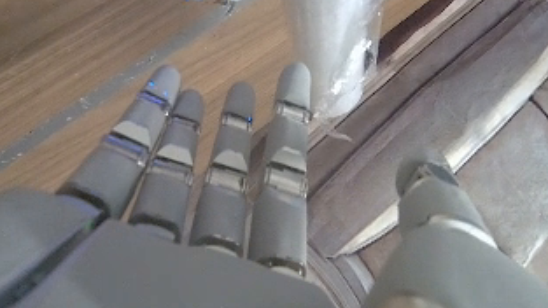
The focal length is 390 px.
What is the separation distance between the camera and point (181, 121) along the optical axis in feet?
0.461

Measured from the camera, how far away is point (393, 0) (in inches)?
23.32

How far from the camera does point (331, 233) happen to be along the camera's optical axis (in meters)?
0.546

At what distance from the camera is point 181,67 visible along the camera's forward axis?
370 mm

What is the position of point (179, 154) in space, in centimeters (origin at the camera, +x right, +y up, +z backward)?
(-3.1, 0.0, -12.8)

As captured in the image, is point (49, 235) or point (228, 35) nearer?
point (49, 235)

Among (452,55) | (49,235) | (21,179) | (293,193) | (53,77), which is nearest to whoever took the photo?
(49,235)

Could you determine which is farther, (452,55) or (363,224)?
(452,55)

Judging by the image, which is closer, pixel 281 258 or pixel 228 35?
pixel 281 258

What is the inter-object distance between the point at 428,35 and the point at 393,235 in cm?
33.0

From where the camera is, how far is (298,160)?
0.130 meters

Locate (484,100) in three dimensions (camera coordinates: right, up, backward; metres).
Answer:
(0.319, 0.075, -0.595)

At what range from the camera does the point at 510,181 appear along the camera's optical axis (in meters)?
0.584

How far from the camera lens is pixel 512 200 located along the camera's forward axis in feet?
1.899

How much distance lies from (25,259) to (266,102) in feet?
1.626

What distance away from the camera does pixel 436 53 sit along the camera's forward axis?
0.652 metres

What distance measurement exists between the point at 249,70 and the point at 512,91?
413 mm

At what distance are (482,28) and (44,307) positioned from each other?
0.759 meters

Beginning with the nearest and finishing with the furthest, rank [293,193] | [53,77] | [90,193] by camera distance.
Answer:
[90,193] < [293,193] < [53,77]

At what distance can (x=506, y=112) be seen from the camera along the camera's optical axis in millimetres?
590

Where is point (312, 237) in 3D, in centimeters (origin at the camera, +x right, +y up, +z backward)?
(5.3, -10.7, -54.4)

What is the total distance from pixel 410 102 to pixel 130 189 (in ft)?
1.851

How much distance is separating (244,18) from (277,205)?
29.7cm
